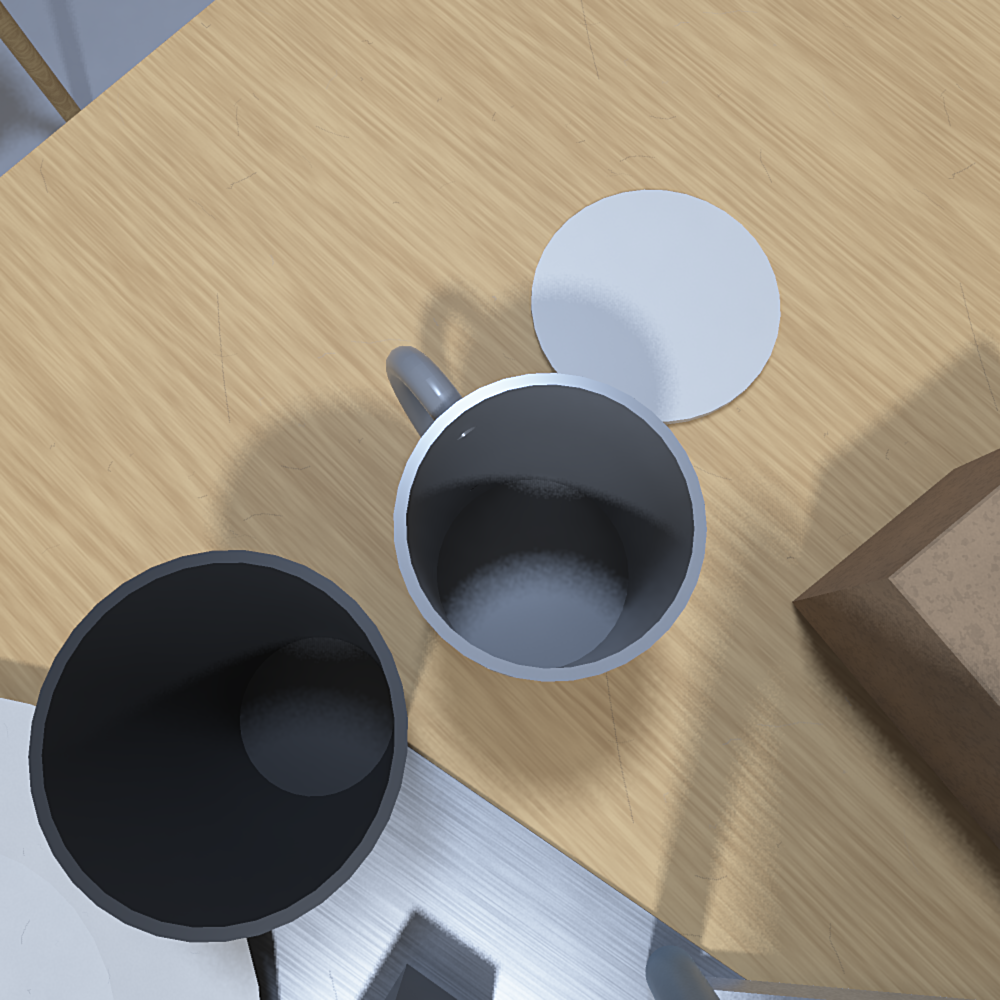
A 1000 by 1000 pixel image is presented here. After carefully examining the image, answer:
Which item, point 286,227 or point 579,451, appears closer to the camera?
point 579,451

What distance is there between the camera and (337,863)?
190mm

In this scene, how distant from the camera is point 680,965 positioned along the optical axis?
0.260 meters

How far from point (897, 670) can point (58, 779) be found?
0.780 feet

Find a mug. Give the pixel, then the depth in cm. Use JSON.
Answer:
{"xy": [543, 520], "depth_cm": 30.7}

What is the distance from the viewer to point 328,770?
0.942 ft

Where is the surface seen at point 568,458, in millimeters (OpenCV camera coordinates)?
(22, -14, 273)

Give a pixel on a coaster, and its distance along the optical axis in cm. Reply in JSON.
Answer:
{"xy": [657, 302], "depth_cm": 32.5}

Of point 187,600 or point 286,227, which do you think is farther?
point 286,227

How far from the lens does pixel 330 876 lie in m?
0.183

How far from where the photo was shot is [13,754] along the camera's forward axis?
27.9 cm

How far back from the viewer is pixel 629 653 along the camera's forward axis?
0.195m

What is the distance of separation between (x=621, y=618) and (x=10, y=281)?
0.888 feet

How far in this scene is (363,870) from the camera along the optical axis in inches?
11.20

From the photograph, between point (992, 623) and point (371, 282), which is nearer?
point (992, 623)

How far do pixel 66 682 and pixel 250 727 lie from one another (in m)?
0.104

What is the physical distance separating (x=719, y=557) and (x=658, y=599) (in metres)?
0.093

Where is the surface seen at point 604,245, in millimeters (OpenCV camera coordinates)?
(41, -100, 330)

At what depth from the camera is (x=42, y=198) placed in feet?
1.109
